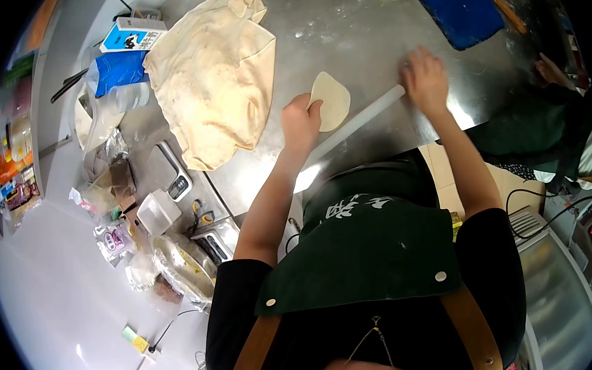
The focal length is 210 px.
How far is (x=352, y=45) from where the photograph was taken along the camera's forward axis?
15.59 inches

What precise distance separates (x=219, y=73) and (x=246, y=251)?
1.387ft

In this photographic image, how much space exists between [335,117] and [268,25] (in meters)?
0.295

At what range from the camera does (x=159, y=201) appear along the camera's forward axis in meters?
0.654

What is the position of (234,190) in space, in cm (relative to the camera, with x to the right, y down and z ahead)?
(-19.1, 1.6, 64.3)

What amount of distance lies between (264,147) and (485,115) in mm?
605

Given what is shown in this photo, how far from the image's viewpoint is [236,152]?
581mm

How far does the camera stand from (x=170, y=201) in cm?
69.5

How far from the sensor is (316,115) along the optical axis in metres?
0.379

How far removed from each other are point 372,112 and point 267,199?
0.997 ft

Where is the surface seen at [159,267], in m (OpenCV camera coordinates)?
(-0.632, 0.367, 0.777)

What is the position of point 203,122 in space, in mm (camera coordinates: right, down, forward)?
(-259, -175, 539)

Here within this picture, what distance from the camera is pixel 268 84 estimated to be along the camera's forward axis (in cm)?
47.8

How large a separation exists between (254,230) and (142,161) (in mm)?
704

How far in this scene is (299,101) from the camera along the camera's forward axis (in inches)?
14.27

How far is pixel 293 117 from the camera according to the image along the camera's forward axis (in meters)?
0.355

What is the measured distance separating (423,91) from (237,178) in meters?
0.532

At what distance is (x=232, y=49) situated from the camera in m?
0.450
